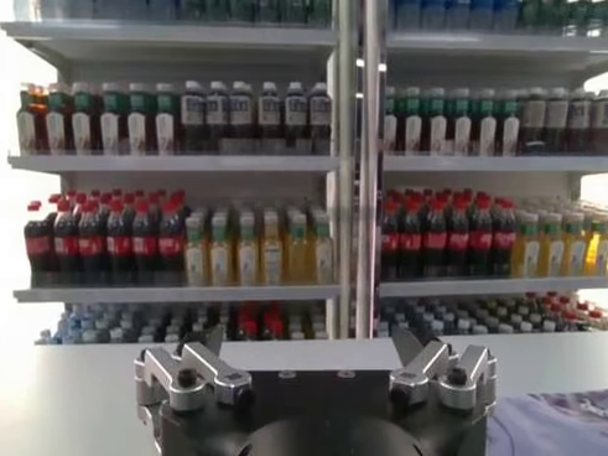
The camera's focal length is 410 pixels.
Would you say the point at <385, 326> sits under 2 m away from the camera? Return JSON.
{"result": true}
Would you say the point at <58, 428> sits under 0.16 m away from the camera? Return JSON.
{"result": false}
Would you say the point at <95, 198> sits under 2.4 m away from the camera? Return JSON.
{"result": true}
Would you say the point at <217, 179> sits under 3 m away from the camera? Return JSON.
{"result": true}
Would you say the point at <244, 321> sits under 1.7 m away from the camera? Return JSON.
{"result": true}
